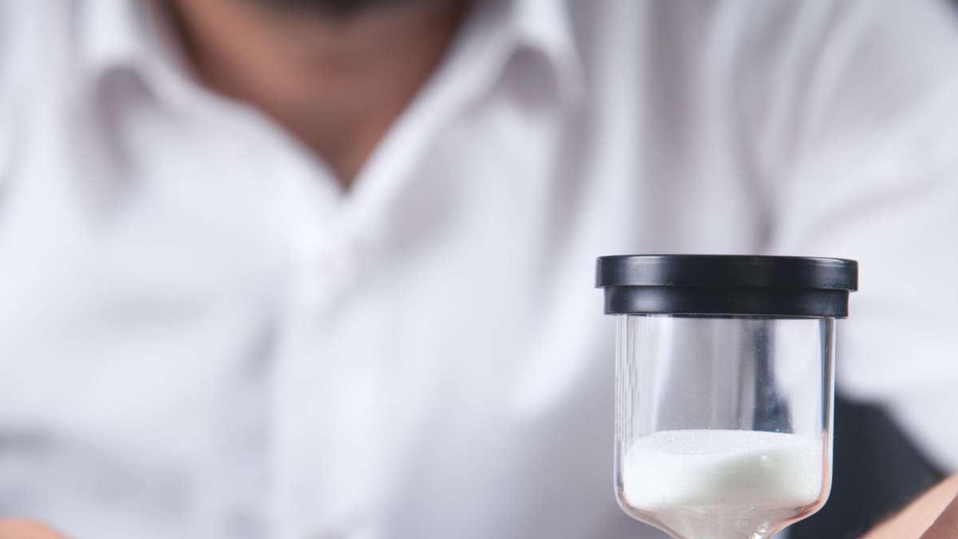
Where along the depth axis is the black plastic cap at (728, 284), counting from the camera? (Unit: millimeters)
401

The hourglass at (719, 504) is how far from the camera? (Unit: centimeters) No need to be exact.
40

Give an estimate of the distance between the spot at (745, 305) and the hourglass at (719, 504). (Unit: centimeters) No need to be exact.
3

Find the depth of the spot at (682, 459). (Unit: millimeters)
403

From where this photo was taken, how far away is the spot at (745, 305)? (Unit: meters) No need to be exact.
0.40

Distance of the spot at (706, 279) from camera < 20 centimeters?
No.

